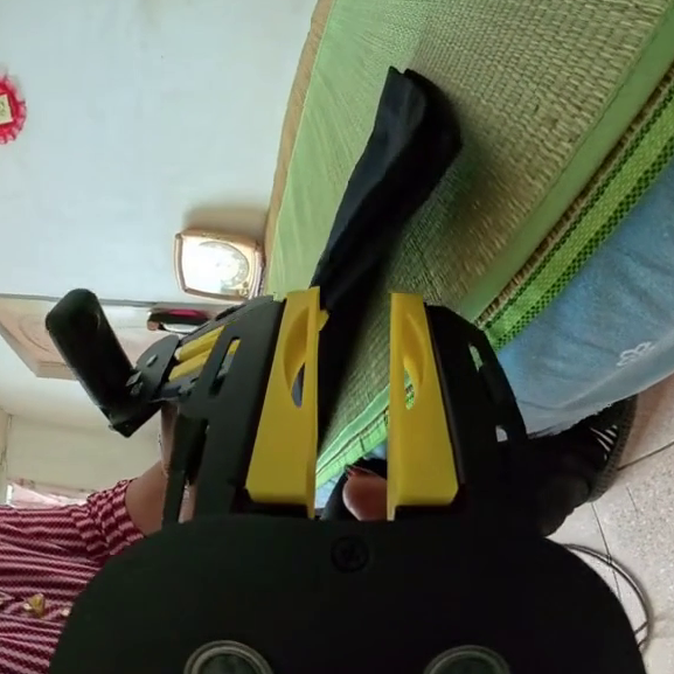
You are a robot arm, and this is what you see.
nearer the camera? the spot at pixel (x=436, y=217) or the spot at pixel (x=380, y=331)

spot at pixel (x=436, y=217)

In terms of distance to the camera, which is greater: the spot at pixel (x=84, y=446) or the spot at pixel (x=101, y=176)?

spot at pixel (x=84, y=446)

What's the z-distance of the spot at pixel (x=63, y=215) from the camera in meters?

1.47

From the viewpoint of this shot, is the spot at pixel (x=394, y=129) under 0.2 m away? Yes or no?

No.

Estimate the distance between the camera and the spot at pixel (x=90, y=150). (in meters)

1.20

